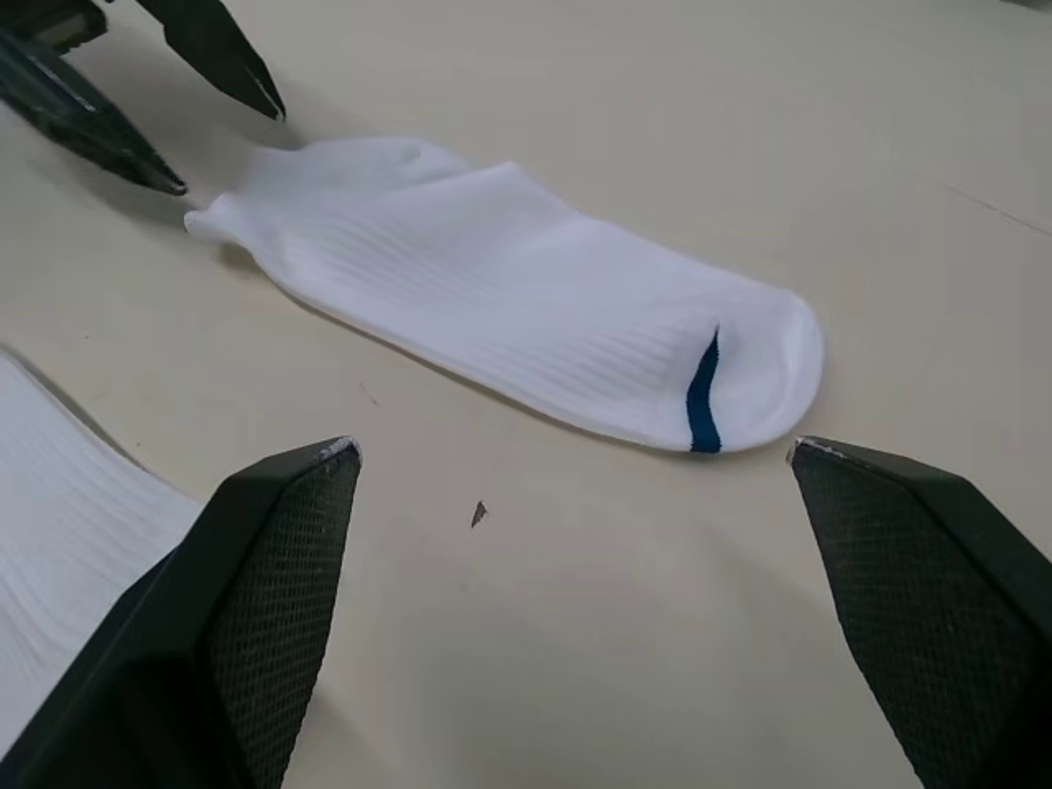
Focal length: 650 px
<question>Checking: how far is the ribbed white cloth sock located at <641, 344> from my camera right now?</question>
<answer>20.8cm.</answer>
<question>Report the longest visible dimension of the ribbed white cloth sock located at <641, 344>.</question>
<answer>22.1cm.</answer>
